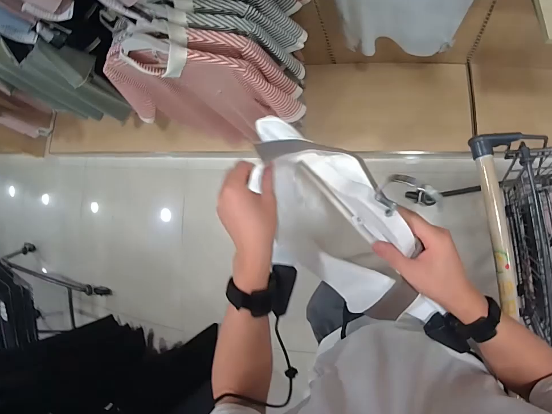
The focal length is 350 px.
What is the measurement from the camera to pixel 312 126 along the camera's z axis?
4.493 ft

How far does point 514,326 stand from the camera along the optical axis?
338mm

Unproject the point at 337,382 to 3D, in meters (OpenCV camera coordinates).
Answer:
(0.067, 0.231, 0.411)

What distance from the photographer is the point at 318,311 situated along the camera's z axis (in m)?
0.728

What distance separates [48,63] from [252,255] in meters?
0.830

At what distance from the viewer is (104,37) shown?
89.7cm

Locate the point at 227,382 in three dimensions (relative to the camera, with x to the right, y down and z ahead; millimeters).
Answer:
(-73, 225, 409)

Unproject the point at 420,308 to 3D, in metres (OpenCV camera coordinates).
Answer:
(0.185, 0.141, 0.426)

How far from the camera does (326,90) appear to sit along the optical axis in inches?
54.41

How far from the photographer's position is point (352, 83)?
135.6cm

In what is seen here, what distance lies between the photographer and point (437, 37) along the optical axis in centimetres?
90.4

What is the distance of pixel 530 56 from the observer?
1.062 m

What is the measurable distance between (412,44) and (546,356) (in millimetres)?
994

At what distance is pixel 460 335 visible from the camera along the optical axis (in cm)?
38.0

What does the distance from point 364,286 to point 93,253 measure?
6.228 ft
